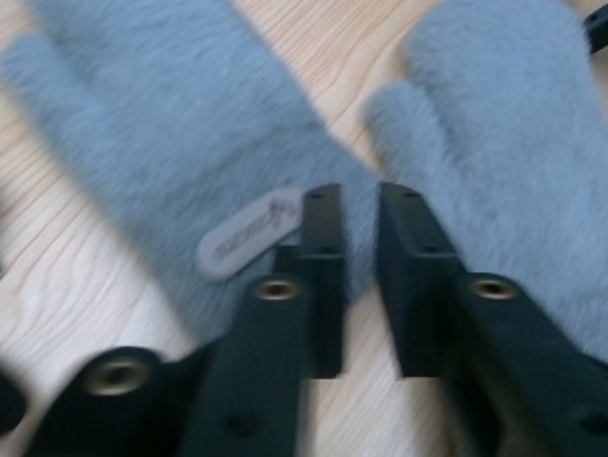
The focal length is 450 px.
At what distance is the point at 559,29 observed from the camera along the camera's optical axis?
0.621 feet

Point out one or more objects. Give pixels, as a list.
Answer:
- small pale label (248, 232)

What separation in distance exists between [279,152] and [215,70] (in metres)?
0.045

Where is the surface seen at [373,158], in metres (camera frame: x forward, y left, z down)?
(0.192, -0.031, -0.030)

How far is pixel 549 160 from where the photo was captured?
0.155 meters

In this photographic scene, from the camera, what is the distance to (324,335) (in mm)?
84

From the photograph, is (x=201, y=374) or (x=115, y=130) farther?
(x=115, y=130)

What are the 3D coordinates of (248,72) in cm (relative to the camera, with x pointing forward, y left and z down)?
(18.7, 2.3, -6.5)

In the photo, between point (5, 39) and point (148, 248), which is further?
point (5, 39)

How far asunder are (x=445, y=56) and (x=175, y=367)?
0.172m

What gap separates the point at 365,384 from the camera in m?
0.150

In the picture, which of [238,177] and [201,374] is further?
[238,177]

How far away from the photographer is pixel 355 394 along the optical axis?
14.8 centimetres

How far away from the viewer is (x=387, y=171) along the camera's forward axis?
0.599 ft

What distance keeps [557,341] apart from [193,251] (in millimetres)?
115

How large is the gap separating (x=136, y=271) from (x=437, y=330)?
0.116 m

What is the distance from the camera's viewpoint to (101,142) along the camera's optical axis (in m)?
0.170

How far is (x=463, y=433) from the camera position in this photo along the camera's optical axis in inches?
2.76
